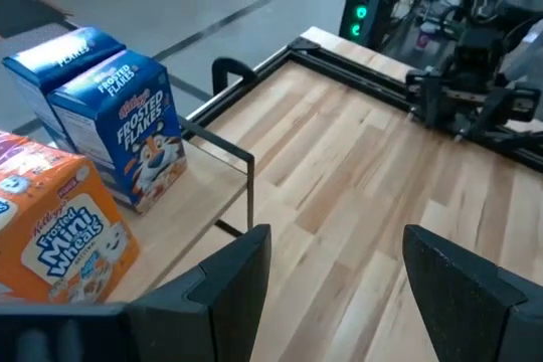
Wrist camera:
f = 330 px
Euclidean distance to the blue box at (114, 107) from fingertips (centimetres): 19.9
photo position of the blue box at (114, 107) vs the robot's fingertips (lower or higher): higher
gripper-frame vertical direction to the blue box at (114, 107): up
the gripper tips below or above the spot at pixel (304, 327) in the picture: above
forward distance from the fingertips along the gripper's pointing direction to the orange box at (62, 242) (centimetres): 7.4
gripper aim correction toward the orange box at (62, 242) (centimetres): left by 16.1, down by 4.5
